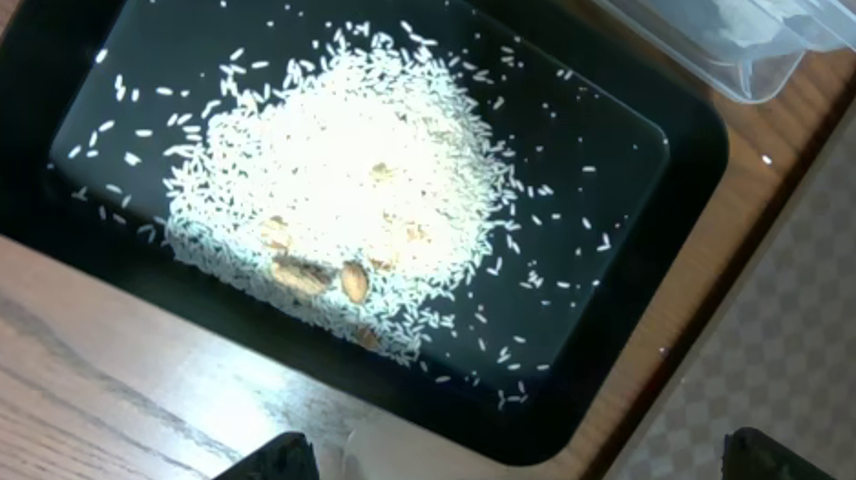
Along the tool axis, the shallow black tray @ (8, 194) sits beyond the tool tip by 6 inches.
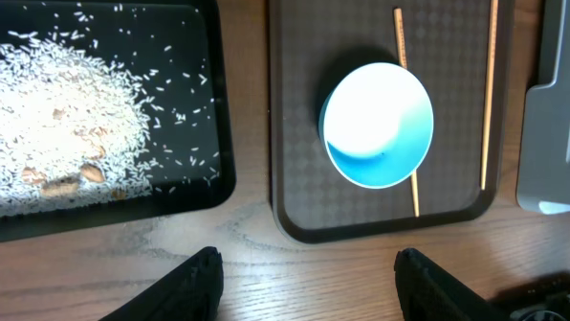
Along the tool axis, the thin wooden chopstick @ (398, 18) sits beyond the tool tip by 12 inches.
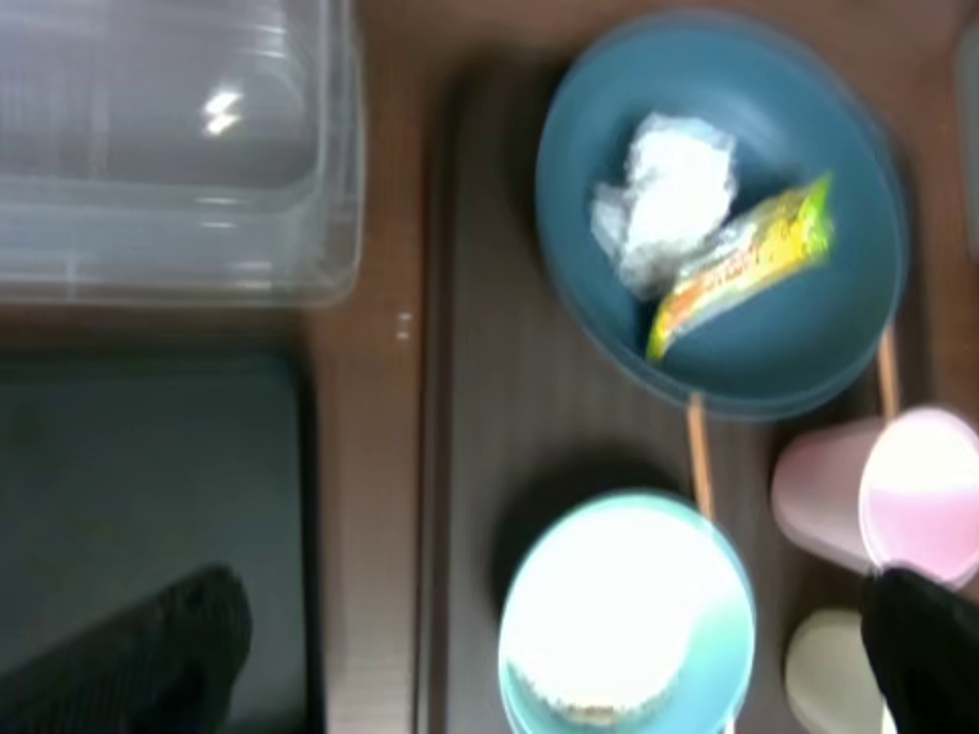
Along the tool axis, the yellow-green snack wrapper sits beyond the tool tip by 11 inches.
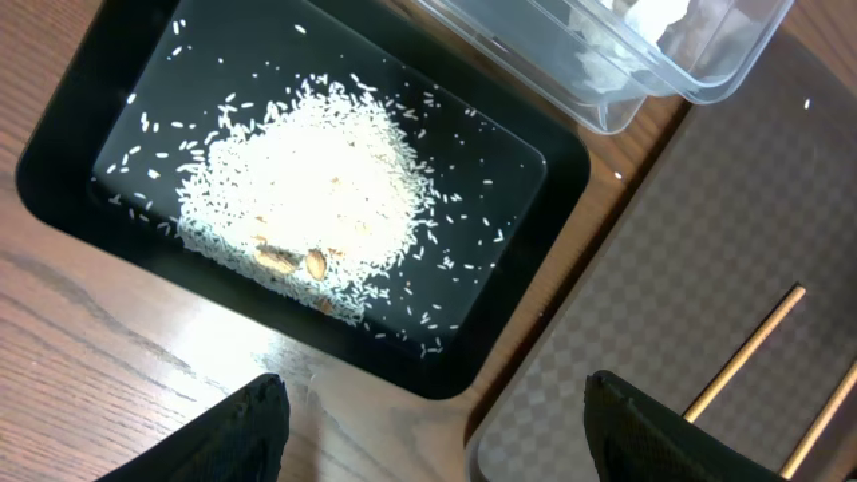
Along the tool axis, the thin wooden chopstick @ (771, 322) sits beyond the tool tip by 9 inches.
